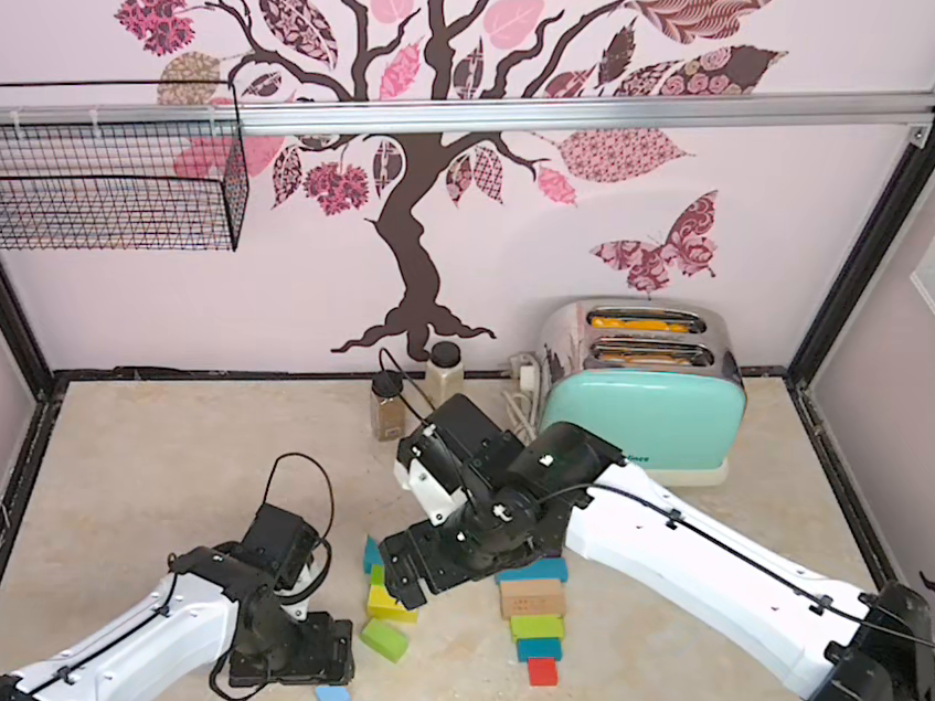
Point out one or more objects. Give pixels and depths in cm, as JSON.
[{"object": "printed wood rectangle block", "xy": [513, 603], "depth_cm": 97.8}, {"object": "plain wood rectangle block", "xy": [513, 593], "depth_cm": 99.0}]
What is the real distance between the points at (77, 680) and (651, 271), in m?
0.961
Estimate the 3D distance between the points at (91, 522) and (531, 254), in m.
0.714
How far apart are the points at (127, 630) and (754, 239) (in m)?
0.985
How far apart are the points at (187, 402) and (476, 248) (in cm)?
48.9
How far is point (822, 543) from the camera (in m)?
1.052
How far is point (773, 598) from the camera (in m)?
0.486
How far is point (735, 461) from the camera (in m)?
1.122
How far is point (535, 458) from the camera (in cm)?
57.0
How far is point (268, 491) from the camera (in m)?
0.755
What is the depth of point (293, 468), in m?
1.135
